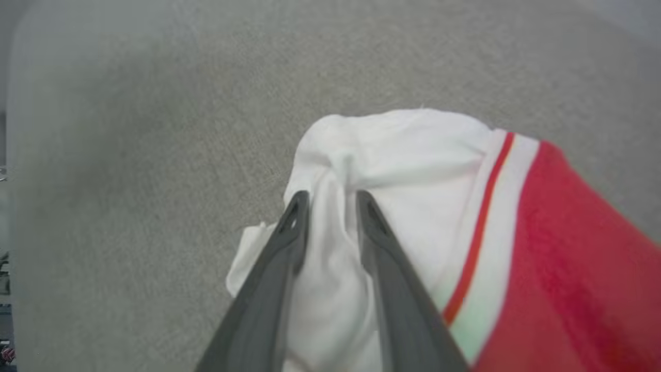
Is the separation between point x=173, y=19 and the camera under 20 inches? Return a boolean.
True
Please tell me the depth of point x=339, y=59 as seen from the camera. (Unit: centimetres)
That's 16.1 centimetres.
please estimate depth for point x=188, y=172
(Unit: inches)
I'd estimate 5.5 inches.
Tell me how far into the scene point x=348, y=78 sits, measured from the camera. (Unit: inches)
Depth: 6.1 inches.
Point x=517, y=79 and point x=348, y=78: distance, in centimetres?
The distance is about 10.3 centimetres.
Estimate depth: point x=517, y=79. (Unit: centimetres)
Close to 14.8 centimetres.
